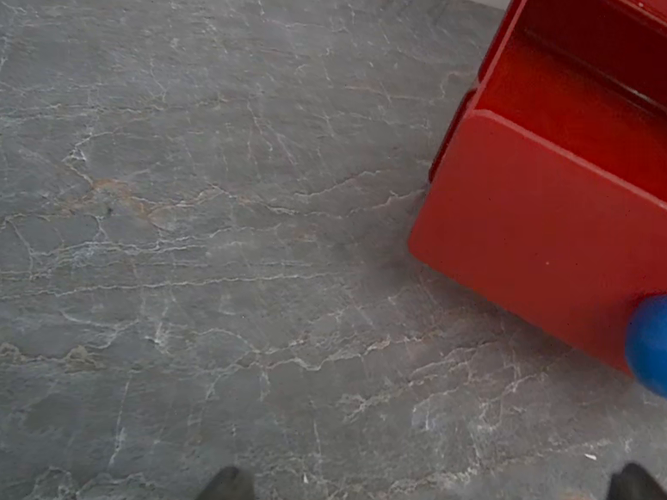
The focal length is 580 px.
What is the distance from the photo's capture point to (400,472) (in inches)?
9.88

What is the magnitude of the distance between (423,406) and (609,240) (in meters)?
0.13

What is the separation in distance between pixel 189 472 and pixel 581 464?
17.2cm

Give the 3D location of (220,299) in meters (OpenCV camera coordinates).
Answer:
(-0.048, 0.019, 0.277)

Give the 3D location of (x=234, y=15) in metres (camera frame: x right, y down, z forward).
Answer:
(-0.068, -0.156, 0.406)

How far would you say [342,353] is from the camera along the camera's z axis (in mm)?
275

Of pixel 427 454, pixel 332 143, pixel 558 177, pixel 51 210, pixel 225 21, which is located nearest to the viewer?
pixel 558 177

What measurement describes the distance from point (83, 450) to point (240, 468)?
5.4cm

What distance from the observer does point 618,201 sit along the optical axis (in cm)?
16.4

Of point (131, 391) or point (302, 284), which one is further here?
point (302, 284)

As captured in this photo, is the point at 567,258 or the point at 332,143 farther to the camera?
the point at 332,143

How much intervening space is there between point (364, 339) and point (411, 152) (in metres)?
0.14

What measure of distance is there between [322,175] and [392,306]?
0.283 feet

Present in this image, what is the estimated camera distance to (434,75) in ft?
1.42

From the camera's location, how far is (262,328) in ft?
0.90

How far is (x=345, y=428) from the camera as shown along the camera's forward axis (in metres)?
0.26

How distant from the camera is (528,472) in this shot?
264 millimetres

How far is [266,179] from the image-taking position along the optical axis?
0.32 m

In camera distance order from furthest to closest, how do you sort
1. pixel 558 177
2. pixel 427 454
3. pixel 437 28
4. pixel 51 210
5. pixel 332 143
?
pixel 437 28 → pixel 332 143 → pixel 51 210 → pixel 427 454 → pixel 558 177

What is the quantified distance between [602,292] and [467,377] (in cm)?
10.9

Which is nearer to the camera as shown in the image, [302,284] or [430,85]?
[302,284]

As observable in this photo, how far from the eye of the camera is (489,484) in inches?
10.12

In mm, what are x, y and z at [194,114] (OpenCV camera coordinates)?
(-77, -74, 339)
